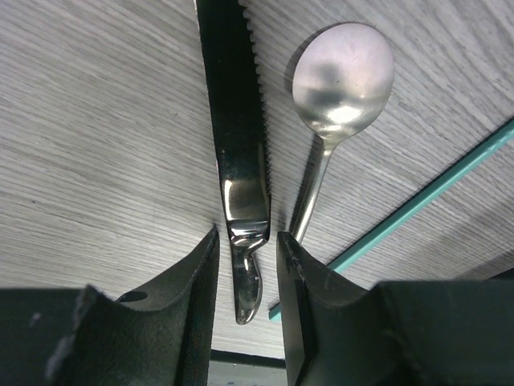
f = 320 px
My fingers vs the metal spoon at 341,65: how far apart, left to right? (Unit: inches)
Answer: 1.1 in to the right
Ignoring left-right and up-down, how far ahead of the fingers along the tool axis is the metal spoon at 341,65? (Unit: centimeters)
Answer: Approx. 0.6 cm
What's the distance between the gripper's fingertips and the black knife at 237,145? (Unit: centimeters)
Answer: Approx. 5.6 cm
